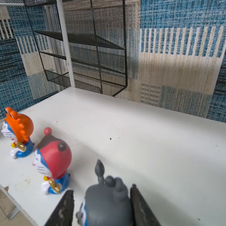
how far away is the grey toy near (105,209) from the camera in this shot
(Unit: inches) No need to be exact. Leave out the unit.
3

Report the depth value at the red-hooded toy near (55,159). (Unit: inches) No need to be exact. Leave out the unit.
4

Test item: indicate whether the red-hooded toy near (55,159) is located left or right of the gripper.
left

